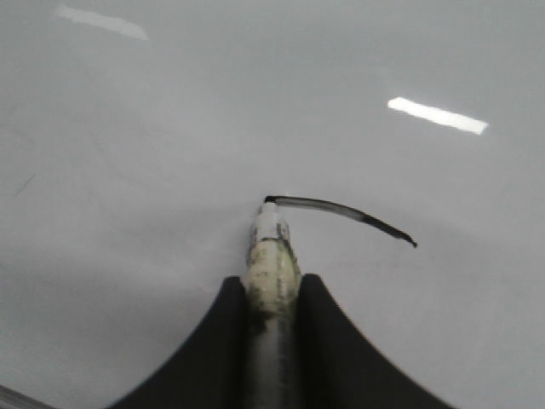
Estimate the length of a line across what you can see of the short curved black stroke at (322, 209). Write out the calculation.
Physical size ≈ 5.9 cm
Edge pixels: (273, 195), (409, 235)
Size in the image = sqrt((409 - 273)^2 + (235 - 195)^2) = 142 px
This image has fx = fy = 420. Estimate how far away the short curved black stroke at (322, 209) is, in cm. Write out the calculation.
Distance = focal length * physical size / size in the image = 420 * 5.9 / 142 = 17.5 cm
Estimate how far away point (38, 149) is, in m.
0.20
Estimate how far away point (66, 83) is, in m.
0.18
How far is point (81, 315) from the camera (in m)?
0.21
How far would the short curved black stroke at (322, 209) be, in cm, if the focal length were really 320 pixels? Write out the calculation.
Distance = focal length * physical size / size in the image = 320 * 5.9 / 142 = 13.3 cm
